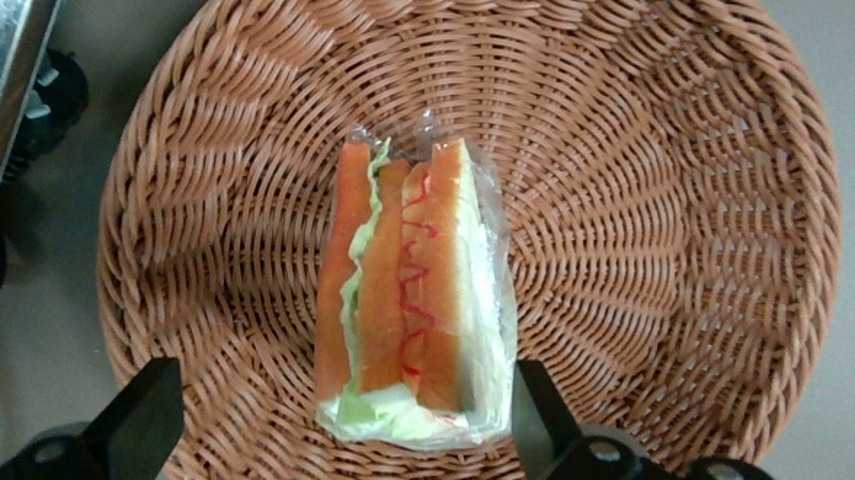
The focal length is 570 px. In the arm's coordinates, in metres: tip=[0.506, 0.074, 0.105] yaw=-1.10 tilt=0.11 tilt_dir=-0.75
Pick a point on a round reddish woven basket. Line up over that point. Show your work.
Round reddish woven basket: at (652, 124)
Going straight down, the gripper lands at: (351, 370)
Gap right in the picture ≈ 0.141 m
Gap up in the picture ≈ 0.068 m
Picture right, in the arm's axes = (cos(yaw), sin(yaw)) = (cos(-1.10), sin(-1.10)) = (0.454, -0.891)
Picture up, in the arm's axes = (-sin(yaw), cos(yaw)) = (0.891, 0.454)
Move = gap right * picture right + gap up * picture up = 0.141 * (0.454, -0.891) + 0.068 * (0.891, 0.454) = (0.125, -0.095) m
New position = tip + move = (0.506, 0.074) + (0.125, -0.095) = (0.631, -0.021) m
Distance to move = sqrt(0.125^2 + (-0.095)^2) = 0.157 m
Lined up before the move (within 0.02 m)? 0.157 >= 0.02, so no
